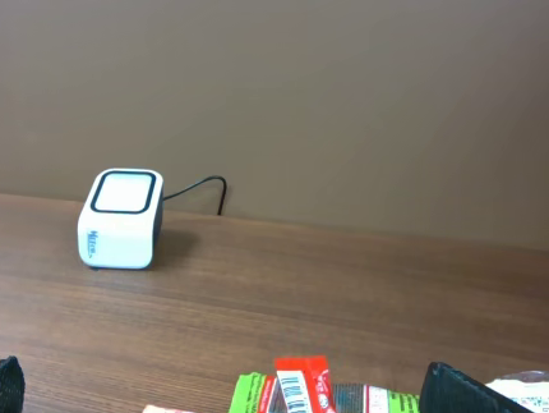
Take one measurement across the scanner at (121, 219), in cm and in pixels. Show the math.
Real size ≈ 9.6 cm
Endpoints: (78, 219), (161, 219)
Apparent size = 161 - 78 = 83 px
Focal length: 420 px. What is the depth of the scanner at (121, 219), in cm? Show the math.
Distance from the camera = focal length × real size / apparent size = 420 × 9.6 / 83 = 48.6 cm
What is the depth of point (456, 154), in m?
0.55
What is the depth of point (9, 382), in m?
0.09
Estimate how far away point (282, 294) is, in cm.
45.5
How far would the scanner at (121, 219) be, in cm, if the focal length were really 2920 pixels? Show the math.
Distance from the camera = focal length × real size / apparent size = 2920 × 9.6 / 83 = 337.7 cm
